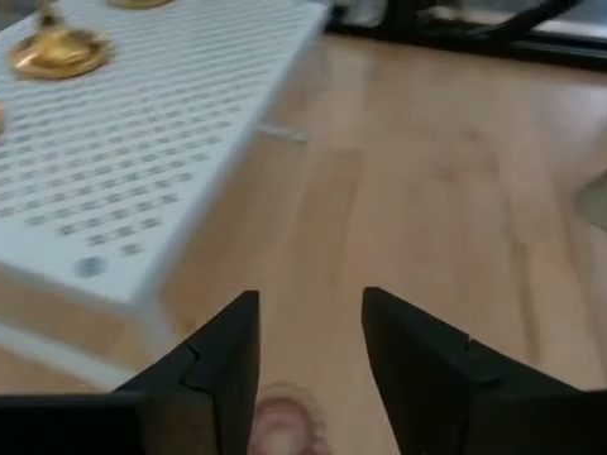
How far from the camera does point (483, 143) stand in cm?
47.2

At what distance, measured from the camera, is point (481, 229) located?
381 millimetres

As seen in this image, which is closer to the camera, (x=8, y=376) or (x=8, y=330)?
(x=8, y=376)

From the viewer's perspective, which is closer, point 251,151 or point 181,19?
point 181,19

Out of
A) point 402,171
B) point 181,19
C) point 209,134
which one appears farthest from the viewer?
point 402,171

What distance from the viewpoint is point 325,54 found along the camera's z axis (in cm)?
58.8

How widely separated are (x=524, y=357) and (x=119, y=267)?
27.9cm

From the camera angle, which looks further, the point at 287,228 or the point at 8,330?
the point at 287,228

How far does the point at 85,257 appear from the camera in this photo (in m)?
0.158

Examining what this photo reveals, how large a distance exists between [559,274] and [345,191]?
19.2 centimetres

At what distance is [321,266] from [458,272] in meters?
0.112

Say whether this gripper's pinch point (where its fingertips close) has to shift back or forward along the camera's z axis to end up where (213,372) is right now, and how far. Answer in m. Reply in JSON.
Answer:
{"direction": "back", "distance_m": 0.047}

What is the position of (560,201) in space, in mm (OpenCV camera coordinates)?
(248, -25, 415)

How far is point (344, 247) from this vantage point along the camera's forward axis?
0.353m

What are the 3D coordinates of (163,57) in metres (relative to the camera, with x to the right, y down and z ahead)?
(-0.097, -0.118, 0.276)

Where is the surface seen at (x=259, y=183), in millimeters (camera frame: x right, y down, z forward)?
(-43, -42, 398)

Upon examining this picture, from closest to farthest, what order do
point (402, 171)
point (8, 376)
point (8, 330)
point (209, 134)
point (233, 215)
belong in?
point (209, 134) → point (8, 376) → point (8, 330) → point (233, 215) → point (402, 171)

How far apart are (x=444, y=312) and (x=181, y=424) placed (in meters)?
0.301

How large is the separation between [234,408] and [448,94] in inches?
21.55

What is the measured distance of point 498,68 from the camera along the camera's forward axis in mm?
594

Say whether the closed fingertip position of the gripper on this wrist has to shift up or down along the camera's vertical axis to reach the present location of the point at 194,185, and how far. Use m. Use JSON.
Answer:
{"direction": "up", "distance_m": 0.040}

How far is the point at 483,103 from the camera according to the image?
0.531 m

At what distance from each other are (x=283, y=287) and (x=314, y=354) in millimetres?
59

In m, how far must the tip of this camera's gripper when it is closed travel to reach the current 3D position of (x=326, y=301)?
0.209

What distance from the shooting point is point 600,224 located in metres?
0.394

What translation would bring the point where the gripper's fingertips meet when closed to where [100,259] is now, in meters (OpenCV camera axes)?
(-0.083, -0.007, 0.048)

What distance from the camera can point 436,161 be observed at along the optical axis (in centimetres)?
44.4
